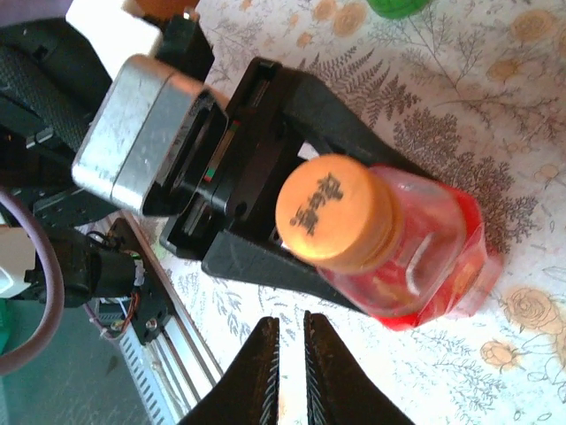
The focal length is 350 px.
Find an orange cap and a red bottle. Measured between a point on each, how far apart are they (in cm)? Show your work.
Orange cap: pixel (339, 219), depth ≈ 8.4 cm
Red bottle: pixel (393, 236), depth ≈ 9.4 cm
Difference in the image plane ≈ 1.7 cm
Depth difference = 9.4 - 8.4 = 1.0 cm
Total distance = √(difference in the image plane² + depth difference²) = √(1.7² + 1.0²) = 2.0 cm
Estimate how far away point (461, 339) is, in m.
0.258
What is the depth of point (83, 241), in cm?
41.9
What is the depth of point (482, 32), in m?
0.292
